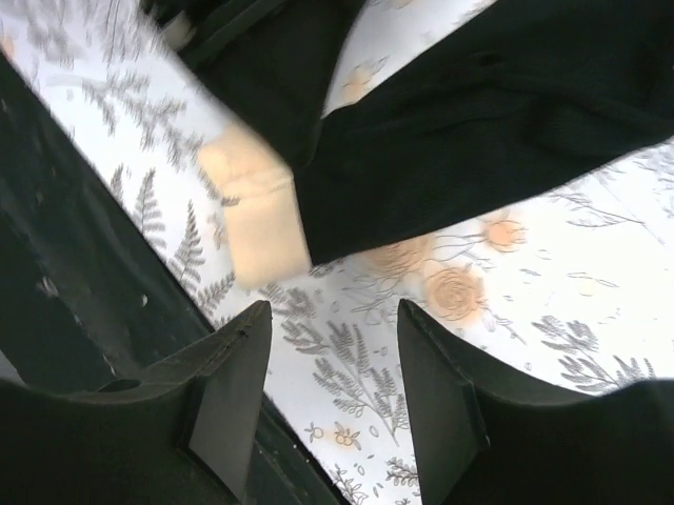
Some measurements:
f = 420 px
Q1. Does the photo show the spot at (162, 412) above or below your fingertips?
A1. Below

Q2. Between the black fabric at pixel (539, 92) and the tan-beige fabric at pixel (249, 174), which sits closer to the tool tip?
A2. The tan-beige fabric

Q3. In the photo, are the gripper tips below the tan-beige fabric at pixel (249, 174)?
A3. Yes

